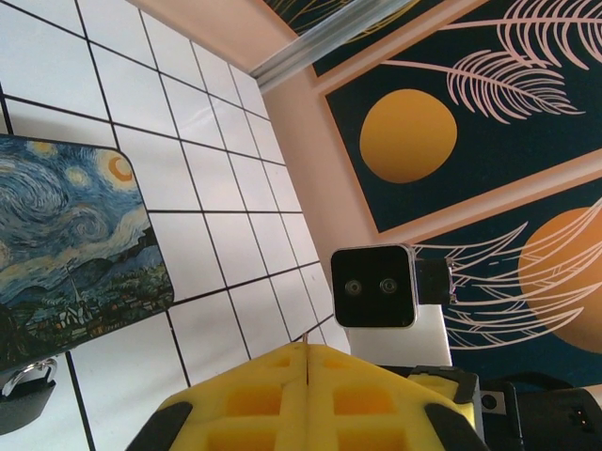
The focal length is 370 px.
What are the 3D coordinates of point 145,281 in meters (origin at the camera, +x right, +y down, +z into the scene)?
(-0.108, 0.038, 0.259)

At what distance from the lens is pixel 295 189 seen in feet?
2.458

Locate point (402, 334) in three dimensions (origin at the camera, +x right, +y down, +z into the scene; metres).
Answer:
(0.053, 0.055, 0.190)

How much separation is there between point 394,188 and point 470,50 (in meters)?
0.273

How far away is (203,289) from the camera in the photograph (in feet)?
1.360

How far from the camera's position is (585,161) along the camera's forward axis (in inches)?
22.88

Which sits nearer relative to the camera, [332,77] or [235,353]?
[235,353]

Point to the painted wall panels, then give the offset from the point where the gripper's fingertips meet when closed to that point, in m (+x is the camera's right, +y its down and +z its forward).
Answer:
(451, 141), offset (0.274, -0.190, 0.575)

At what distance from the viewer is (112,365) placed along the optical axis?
0.965ft

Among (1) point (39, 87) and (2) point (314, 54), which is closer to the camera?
(1) point (39, 87)

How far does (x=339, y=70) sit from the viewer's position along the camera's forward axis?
29.82 inches

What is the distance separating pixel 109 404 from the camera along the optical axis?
0.923 ft

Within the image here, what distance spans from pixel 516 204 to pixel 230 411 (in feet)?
2.226

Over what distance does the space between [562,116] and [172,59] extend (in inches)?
24.06

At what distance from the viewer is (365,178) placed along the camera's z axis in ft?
2.431

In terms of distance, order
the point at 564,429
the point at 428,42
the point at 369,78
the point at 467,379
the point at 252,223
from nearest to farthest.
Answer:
the point at 467,379 → the point at 564,429 → the point at 252,223 → the point at 428,42 → the point at 369,78

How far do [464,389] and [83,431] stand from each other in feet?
0.854

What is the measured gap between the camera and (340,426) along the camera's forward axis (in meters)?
0.059
